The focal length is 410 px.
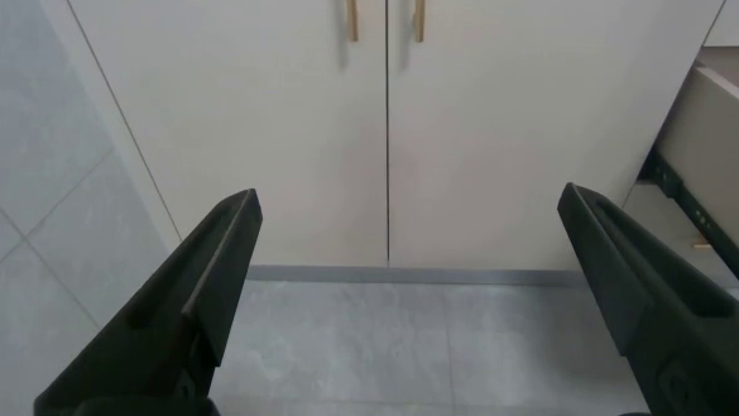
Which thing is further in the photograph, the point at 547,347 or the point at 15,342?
the point at 547,347

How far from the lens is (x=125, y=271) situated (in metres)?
0.674

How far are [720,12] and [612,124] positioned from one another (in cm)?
17.3

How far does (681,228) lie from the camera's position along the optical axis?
730 mm

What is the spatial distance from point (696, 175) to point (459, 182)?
330 millimetres

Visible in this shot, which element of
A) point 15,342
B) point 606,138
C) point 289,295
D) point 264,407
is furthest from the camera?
point 289,295

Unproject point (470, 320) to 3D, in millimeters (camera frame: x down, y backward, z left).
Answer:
(242, -873, -218)

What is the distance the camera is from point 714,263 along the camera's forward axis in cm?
78.5

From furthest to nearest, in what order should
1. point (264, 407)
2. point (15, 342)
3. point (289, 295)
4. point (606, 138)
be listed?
point (289, 295), point (264, 407), point (606, 138), point (15, 342)

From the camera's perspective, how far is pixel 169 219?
29.68 inches

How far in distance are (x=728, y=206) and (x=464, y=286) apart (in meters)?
0.524

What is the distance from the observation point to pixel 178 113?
0.612 metres

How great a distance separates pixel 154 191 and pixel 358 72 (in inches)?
16.12

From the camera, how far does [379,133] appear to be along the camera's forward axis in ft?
2.058

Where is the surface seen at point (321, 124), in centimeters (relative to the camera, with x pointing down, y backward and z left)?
(-12.3, -62.0, 7.1)

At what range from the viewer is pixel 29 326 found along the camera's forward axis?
19.53 inches

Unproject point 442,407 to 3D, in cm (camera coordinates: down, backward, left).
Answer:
(36.9, -74.6, -13.6)

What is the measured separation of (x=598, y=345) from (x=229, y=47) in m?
0.862

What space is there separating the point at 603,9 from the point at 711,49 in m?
0.170

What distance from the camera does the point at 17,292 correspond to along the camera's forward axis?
47.9 centimetres

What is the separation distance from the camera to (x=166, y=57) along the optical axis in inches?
21.87

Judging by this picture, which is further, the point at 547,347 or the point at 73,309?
the point at 547,347
